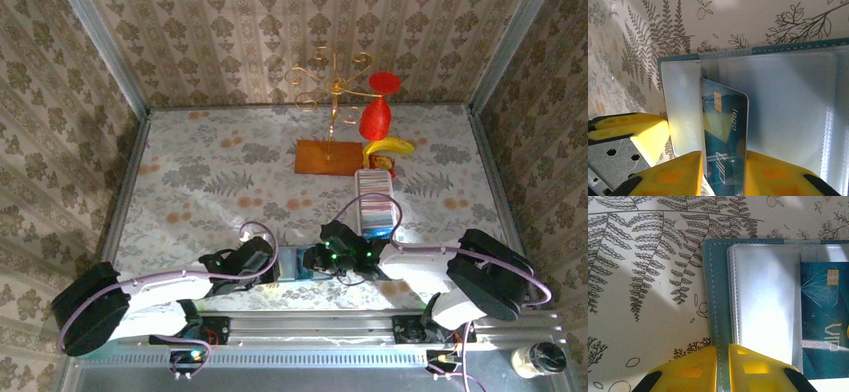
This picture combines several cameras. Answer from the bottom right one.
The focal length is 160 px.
Q1. What's the camera's distance to the spot at pixel x=689, y=371?
A1. 7.0 cm

Q2. Tell me the distance between the camera and the worktop at x=649, y=277.
A2. 8.0 cm

Q3. how far away is the open card holder at x=717, y=298 from the camera in this shot
A3. 9.3 cm

Q4. What is the direct line distance between the worktop at x=649, y=277 and the spot at pixel x=603, y=268?
A4. 2.0 cm

Q5. What is the depth value of the spot at pixel x=823, y=237?
A5. 13.5 cm

Q6. How far does the spot at pixel x=783, y=289 lie from the point of view of this shot?
A6. 10.4 cm

Q7. quick q: the spot at pixel x=756, y=272 farther from cam than the spot at pixel x=619, y=280?
A7. yes

